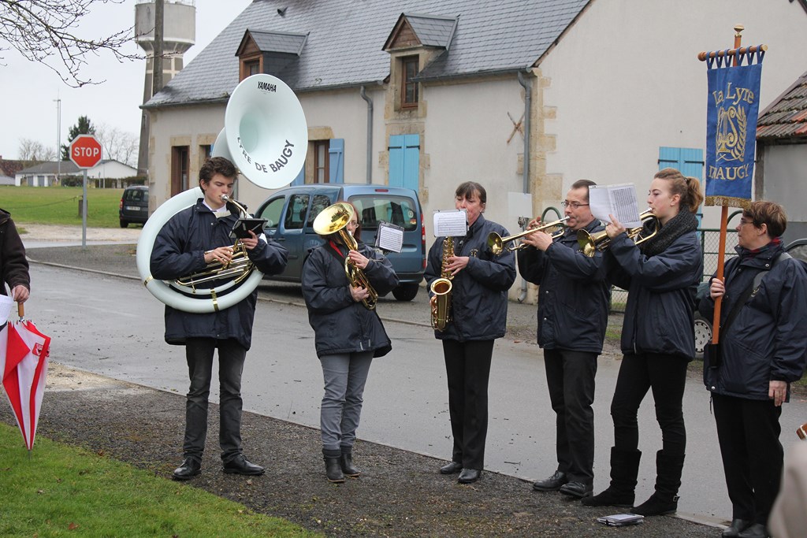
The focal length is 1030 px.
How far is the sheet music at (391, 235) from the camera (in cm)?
655.1
